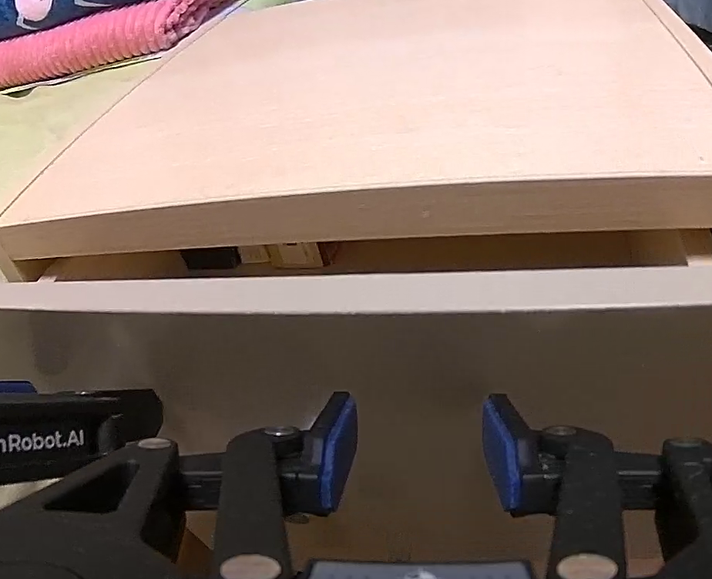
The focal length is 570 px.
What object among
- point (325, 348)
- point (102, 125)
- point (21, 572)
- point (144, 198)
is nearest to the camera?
point (21, 572)

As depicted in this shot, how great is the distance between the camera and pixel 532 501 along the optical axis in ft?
0.287

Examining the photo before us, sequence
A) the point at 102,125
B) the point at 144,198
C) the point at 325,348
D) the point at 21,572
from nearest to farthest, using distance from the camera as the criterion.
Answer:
the point at 21,572, the point at 325,348, the point at 144,198, the point at 102,125

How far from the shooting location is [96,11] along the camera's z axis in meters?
0.655

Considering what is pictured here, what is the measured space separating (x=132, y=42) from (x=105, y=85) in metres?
0.070

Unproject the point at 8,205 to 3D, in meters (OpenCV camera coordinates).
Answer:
(-0.165, -0.038, 0.234)

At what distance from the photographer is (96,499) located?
0.260 feet

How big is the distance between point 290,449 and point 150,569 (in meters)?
0.045

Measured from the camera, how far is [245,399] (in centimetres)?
15.3

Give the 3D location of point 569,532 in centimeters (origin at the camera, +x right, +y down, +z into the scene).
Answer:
(2.6, 3.1, 6.4)

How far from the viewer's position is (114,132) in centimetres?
26.4

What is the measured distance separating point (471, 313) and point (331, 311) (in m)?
0.030

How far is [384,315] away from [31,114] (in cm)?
63.8

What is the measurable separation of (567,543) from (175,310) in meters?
0.106

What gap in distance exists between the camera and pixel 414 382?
13.6cm

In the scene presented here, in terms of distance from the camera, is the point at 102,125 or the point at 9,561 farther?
the point at 102,125

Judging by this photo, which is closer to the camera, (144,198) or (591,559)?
(591,559)

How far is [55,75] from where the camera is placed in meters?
0.704

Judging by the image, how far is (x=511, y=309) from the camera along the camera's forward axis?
116 millimetres

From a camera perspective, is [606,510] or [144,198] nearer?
[606,510]

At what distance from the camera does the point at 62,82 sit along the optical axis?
691 millimetres

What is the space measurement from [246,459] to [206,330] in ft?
0.182

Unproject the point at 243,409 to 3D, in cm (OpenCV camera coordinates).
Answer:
(-3.2, 3.3, 15.7)
